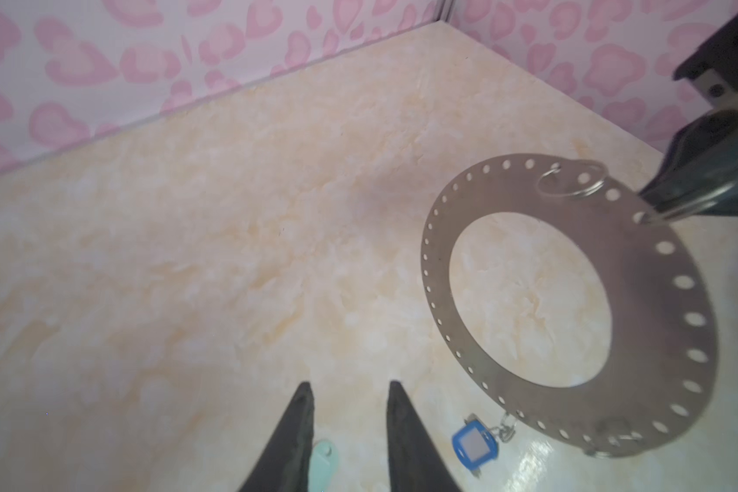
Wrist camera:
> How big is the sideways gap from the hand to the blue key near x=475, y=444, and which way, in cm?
right by 10.9 centimetres
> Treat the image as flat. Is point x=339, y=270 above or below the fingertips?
above
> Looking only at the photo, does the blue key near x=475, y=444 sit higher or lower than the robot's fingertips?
lower
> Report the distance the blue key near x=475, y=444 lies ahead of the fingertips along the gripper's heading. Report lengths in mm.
approximately 85 millimetres
